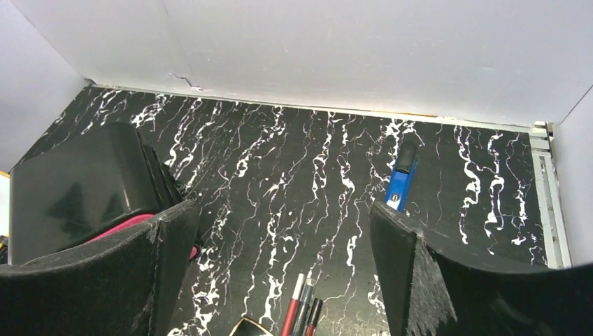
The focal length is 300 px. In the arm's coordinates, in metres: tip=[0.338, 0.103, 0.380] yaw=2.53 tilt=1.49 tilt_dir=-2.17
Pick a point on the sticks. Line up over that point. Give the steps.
Sticks: at (301, 304)
Spot straight below the gripper: (328, 324)
Gap right in the picture: about -0.038 m
Gap up in the picture: about 0.026 m
Picture right, in the arm's axes = (cos(yaw), sin(yaw)) = (cos(2.53), sin(2.53)) = (-0.819, 0.574)
Picture up, in the arm's axes = (-sin(yaw), cos(yaw)) = (-0.574, -0.819)
Move = gap right * picture right + gap up * picture up = -0.038 * (-0.819, 0.574) + 0.026 * (-0.574, -0.819) = (0.016, -0.043) m
Goal = tip + move = (0.338, 0.103) + (0.016, -0.043) = (0.354, 0.060) m
Distance to move = sqrt(0.016^2 + (-0.043)^2) = 0.046 m
Lined up already (within 0.02 m)? 0.046 >= 0.02, so no
